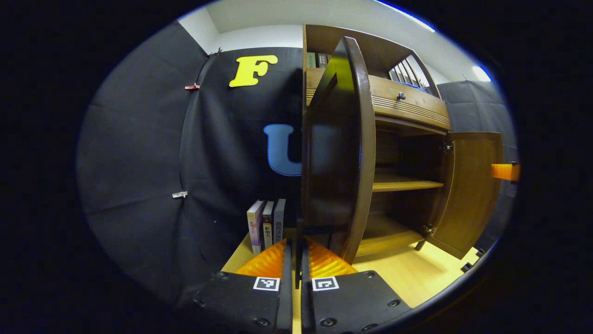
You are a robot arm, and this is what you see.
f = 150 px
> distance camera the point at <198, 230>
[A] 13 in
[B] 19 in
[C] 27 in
C
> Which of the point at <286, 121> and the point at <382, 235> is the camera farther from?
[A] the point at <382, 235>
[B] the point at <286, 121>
B
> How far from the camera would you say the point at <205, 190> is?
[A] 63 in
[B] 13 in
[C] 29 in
C
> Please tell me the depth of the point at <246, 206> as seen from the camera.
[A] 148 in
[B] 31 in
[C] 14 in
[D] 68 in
B
